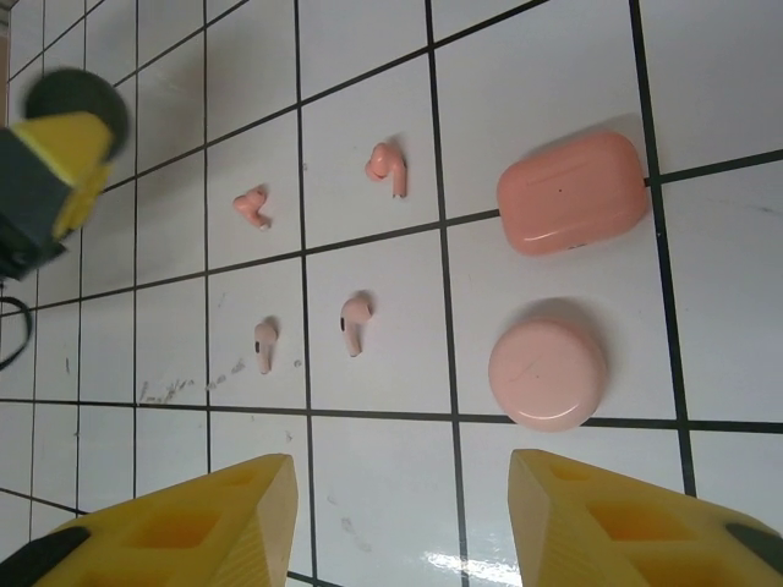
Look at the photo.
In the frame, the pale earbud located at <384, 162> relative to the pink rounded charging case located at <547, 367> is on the left.
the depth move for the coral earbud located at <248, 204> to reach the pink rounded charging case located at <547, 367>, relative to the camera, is closer
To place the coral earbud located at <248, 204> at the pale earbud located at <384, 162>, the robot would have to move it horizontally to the right in the image.
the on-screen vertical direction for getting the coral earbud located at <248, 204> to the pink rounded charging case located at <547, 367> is down
